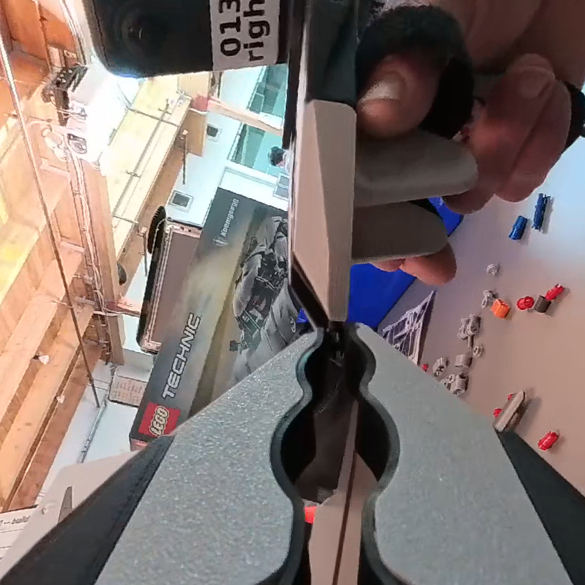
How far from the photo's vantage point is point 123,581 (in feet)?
0.215

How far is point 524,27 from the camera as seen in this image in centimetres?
21.4

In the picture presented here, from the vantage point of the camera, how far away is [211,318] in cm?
71.2

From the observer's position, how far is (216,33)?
0.821ft

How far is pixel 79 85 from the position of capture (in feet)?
15.574

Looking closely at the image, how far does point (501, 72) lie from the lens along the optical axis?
0.221 metres

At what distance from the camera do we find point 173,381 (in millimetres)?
663
